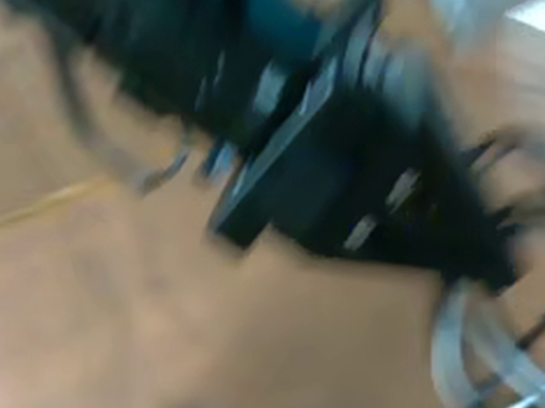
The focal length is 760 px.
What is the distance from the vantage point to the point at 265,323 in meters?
0.587

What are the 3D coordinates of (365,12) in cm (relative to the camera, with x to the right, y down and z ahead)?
(3.2, -6.3, 25.2)

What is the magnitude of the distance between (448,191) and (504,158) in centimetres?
47.1

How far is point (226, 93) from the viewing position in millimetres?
221

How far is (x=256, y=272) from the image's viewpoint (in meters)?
0.658

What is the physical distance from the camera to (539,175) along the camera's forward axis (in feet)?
2.046

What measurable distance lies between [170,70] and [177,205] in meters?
0.625

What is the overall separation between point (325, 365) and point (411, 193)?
31.3cm

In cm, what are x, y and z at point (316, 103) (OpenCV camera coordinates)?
(1.2, -2.6, 20.1)

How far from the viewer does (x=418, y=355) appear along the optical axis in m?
0.486

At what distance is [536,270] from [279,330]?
197mm

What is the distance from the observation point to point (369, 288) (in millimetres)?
573

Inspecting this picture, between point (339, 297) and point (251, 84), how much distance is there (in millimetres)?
379

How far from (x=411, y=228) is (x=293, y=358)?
1.050 ft

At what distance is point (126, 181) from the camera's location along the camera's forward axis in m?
0.957

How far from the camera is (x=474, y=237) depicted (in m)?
0.241

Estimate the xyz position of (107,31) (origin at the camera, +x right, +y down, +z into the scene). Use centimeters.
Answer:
(-4.2, -4.6, 22.0)

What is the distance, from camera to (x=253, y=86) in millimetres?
220
